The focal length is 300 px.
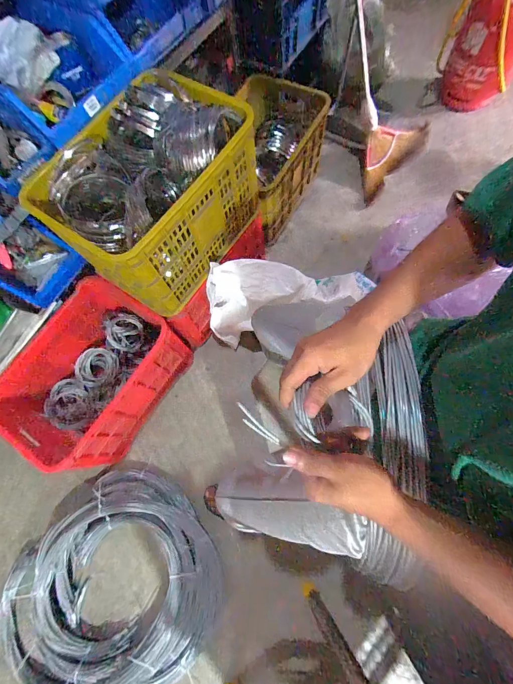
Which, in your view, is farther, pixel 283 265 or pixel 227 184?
pixel 283 265

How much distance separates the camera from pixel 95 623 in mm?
946

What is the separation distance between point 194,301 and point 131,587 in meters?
0.959

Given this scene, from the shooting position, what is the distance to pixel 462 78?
1.417 metres

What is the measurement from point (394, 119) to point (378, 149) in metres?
0.246

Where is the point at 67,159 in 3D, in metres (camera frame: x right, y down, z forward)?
(-0.441, -0.425, 0.701)

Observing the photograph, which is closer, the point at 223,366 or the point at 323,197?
the point at 223,366

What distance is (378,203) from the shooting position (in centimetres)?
149.3

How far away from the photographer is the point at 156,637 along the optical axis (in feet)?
2.924

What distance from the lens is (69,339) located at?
3.629 feet

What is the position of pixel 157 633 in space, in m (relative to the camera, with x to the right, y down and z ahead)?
(-0.294, 0.866, 0.896)

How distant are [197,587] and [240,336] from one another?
824mm

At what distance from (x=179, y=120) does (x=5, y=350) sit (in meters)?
0.907

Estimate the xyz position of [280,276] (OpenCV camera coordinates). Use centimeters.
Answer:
(7.6, -20.4, 94.4)

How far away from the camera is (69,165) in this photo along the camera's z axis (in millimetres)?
703

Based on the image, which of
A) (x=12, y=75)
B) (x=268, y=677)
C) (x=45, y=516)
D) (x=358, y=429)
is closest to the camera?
(x=358, y=429)

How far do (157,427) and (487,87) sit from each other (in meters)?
2.183

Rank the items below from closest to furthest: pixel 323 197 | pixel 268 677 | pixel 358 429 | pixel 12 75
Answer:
pixel 358 429
pixel 12 75
pixel 268 677
pixel 323 197

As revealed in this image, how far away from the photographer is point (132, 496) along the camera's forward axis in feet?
3.355

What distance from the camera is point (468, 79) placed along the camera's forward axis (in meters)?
1.426

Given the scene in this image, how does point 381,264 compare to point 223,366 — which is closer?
point 381,264

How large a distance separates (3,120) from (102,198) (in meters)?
0.302

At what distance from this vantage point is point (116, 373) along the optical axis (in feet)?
3.865
